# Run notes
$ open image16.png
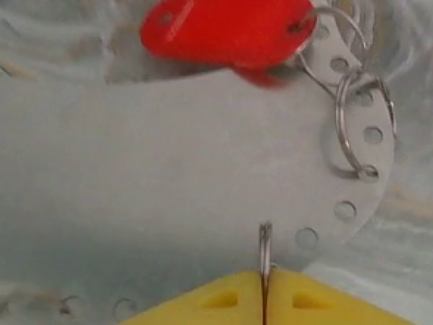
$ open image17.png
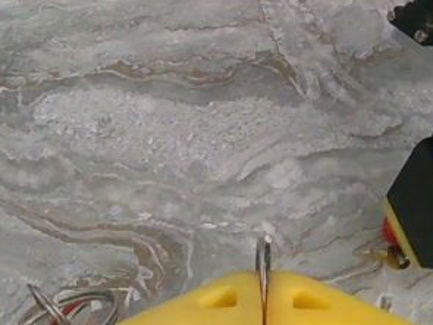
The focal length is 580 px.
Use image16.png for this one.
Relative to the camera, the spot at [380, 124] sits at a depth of 15 cm.
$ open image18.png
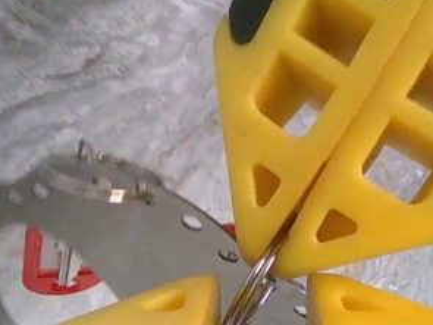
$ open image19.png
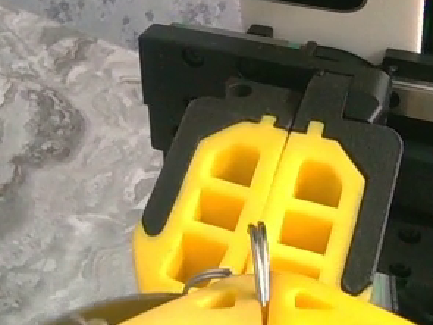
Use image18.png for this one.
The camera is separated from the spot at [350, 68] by 8 cm.
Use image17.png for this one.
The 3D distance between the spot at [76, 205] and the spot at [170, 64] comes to 12 cm.
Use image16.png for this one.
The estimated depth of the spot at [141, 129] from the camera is 15 cm.
